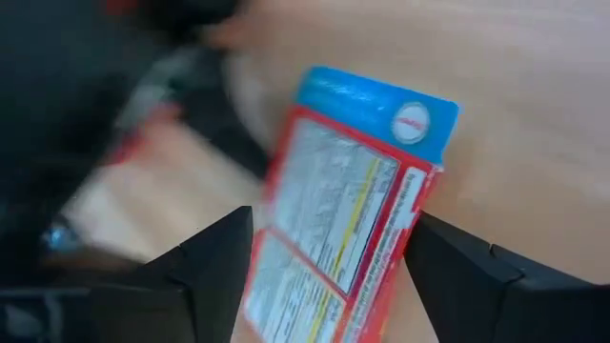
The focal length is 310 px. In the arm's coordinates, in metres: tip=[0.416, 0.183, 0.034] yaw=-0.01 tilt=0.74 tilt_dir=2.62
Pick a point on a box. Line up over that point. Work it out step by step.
Box: at (348, 210)
Spot straight below the gripper: (340, 223)
Offset right in the image ≈ 0.003 m
Offset up in the image ≈ 0.005 m
Image right, in the arm's axes = (cos(yaw), sin(yaw)) = (cos(-0.01), sin(-0.01)) = (1.000, -0.010)
Image up, in the arm's axes = (-sin(yaw), cos(yaw)) = (0.010, 1.000)
Move = offset right × image right + offset up × image up = 0.003 × (1.000, -0.010) + 0.005 × (0.010, 1.000) = (0.003, 0.005) m
Goal = tip + move = (0.416, 0.183) + (0.003, 0.005) = (0.419, 0.188) m
Length of the move = √(0.003² + 0.005²) = 0.006 m
Lined up before moving (within 0.02 m)? 0.006 < 0.02, so yes
